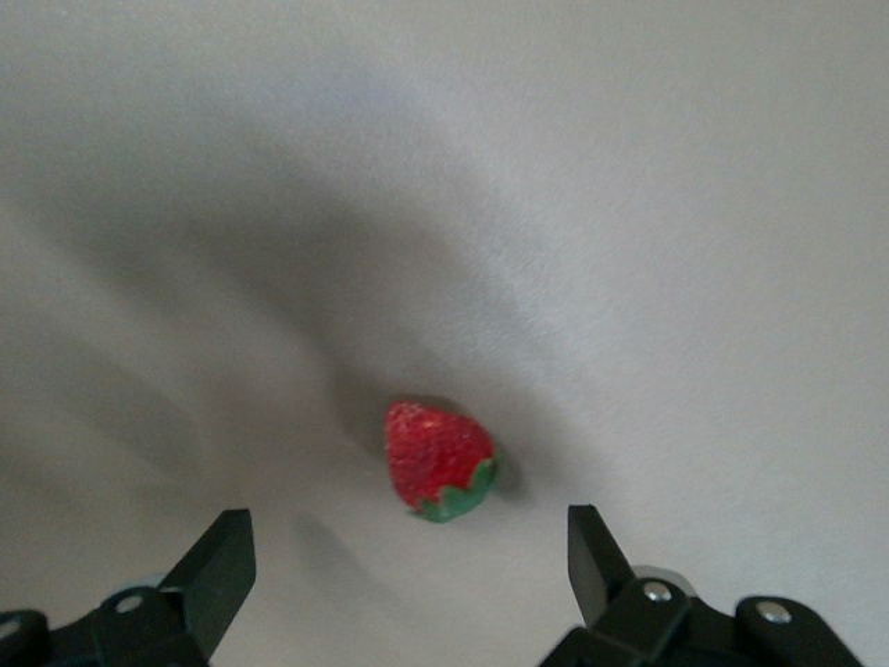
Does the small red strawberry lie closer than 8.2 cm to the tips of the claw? yes
